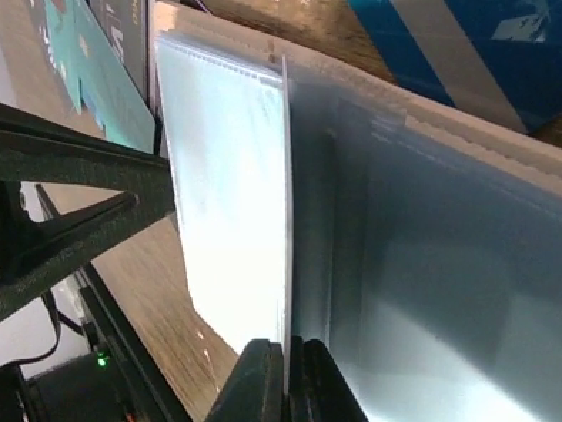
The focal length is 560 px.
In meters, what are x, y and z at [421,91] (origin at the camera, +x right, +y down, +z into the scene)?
(0.023, -0.019, 0.090)

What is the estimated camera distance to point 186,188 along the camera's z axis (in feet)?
0.553

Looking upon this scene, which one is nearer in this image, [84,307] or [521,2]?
[521,2]

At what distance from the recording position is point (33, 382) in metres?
0.428

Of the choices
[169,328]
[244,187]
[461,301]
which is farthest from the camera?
[169,328]

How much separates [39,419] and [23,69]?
273 mm

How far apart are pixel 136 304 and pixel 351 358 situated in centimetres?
24.6

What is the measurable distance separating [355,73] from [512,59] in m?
0.032

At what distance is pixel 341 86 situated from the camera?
102 millimetres

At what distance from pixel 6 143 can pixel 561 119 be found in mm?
150

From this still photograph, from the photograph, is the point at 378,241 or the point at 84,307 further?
the point at 84,307

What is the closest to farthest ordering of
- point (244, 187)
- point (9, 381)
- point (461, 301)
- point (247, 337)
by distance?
1. point (461, 301)
2. point (244, 187)
3. point (247, 337)
4. point (9, 381)

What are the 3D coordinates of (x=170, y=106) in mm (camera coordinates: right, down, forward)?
(-32, -30, 157)

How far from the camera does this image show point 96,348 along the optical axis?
463 millimetres

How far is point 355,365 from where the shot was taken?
5.17 inches

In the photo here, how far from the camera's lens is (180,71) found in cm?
14.5

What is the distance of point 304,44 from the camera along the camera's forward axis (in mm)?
114

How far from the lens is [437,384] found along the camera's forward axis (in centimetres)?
10.8

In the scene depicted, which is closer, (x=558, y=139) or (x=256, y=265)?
(x=558, y=139)

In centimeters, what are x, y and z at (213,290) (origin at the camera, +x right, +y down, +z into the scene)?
(-2.1, 2.5, 17.7)

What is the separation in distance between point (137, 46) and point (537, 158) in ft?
0.508

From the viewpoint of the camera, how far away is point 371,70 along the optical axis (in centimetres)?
9.9

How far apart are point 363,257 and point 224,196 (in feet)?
0.165
